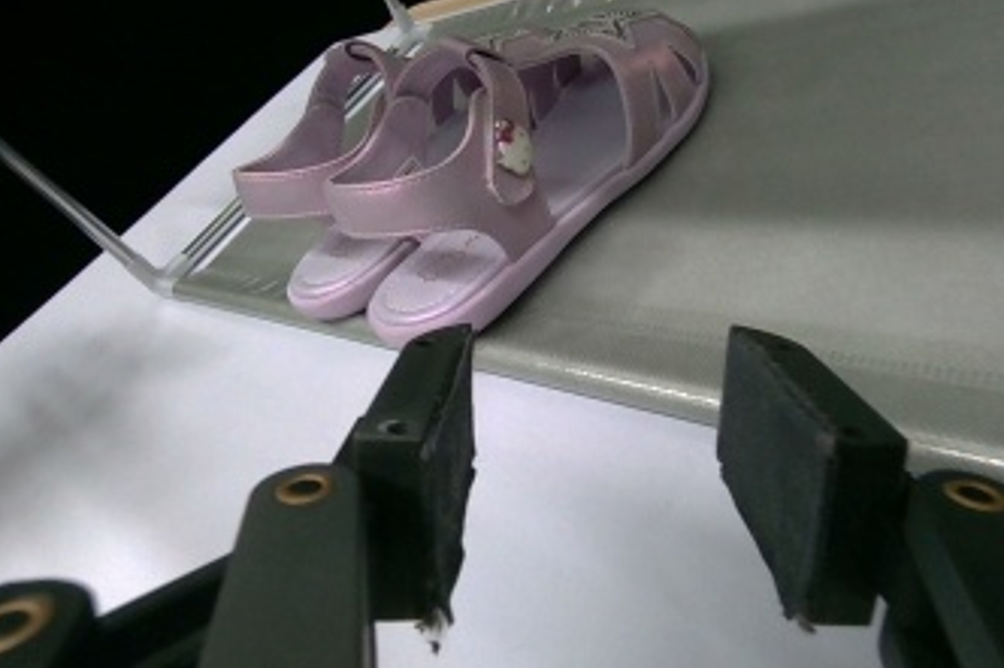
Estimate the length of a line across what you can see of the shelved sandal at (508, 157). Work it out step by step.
Actual span ~ 8.2 cm
Opposite edges: (415, 59), (579, 232)
Span in pixels = sqrt((579 - 415)**2 + (232 - 59)**2) = 238 px
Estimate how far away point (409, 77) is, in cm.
22.5
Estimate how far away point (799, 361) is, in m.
0.088
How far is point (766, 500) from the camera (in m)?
0.086
